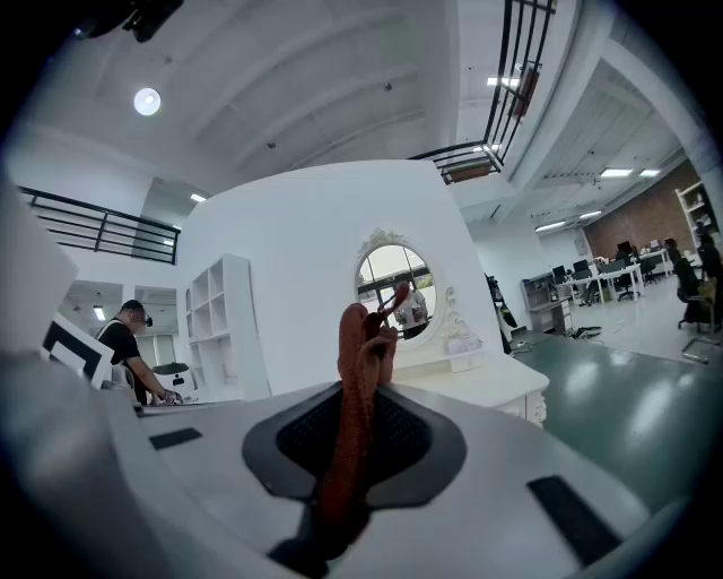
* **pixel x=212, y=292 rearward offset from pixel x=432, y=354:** 14.7 inches
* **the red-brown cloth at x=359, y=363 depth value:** 3.7 inches
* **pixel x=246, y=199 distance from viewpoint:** 60.1 inches
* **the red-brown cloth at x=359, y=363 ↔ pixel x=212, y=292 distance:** 66.5 inches
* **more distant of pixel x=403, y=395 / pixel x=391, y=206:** pixel x=391, y=206
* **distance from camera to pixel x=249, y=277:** 53.1 inches
